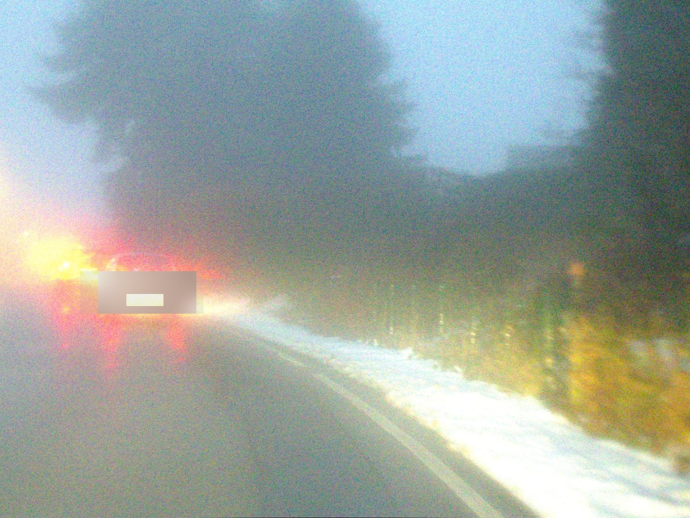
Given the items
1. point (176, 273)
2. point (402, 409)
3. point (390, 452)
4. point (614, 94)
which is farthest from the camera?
point (176, 273)

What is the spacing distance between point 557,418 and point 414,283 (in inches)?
418

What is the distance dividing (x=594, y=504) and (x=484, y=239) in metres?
13.1

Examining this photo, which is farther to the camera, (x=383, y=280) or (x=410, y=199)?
(x=410, y=199)

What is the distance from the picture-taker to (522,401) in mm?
13292

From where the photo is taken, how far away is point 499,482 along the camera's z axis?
9345 mm

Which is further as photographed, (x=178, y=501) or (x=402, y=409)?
(x=402, y=409)

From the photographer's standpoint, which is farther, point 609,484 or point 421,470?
point 421,470

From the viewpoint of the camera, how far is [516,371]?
14.0 meters

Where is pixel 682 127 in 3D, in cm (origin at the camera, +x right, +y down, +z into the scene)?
(216, -84, 950)

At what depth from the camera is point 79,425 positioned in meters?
12.1

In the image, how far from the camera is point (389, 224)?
1297 inches

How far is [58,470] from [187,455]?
3.51 feet

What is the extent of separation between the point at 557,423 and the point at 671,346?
1.92 m

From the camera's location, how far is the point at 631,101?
1299 cm

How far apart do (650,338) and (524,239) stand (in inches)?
409

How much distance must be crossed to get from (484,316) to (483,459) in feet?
19.4

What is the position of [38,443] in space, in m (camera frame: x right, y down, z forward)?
(-2.30, 1.37, 11.05)

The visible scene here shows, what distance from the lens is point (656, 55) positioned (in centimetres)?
1347

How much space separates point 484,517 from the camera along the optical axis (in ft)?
26.5

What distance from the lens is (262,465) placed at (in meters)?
9.93

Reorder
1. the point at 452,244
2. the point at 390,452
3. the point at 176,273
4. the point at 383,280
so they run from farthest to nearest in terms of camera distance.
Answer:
the point at 176,273 → the point at 383,280 → the point at 452,244 → the point at 390,452

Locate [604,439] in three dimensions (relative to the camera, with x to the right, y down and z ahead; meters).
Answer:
(1.98, 1.37, 11.30)
